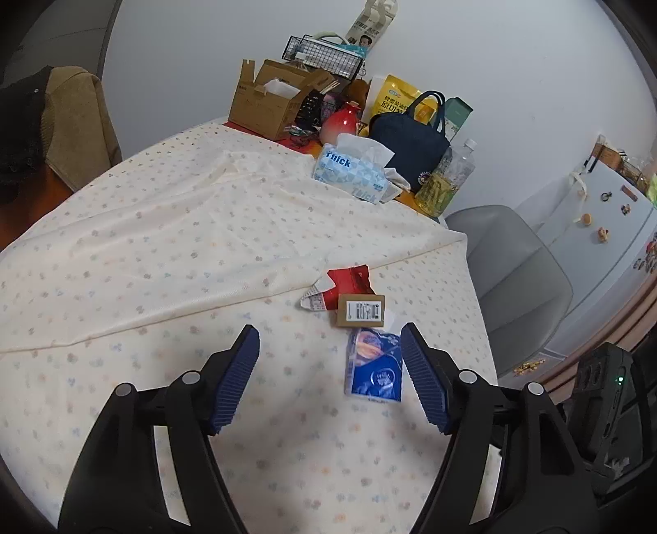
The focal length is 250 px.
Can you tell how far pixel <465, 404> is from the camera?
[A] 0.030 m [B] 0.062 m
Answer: [B] 0.062 m
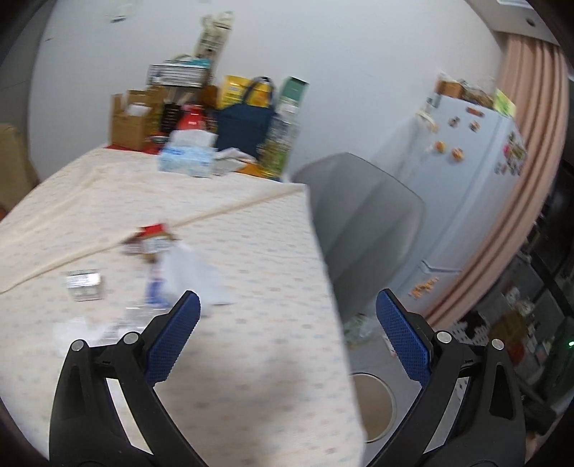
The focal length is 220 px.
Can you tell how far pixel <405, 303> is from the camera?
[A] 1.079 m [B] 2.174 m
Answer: [A] 1.079 m
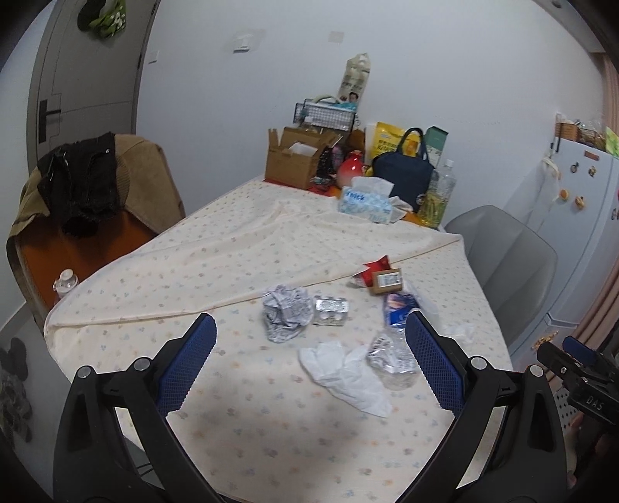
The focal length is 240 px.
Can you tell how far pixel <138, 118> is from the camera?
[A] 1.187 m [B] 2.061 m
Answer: [A] 1.187 m
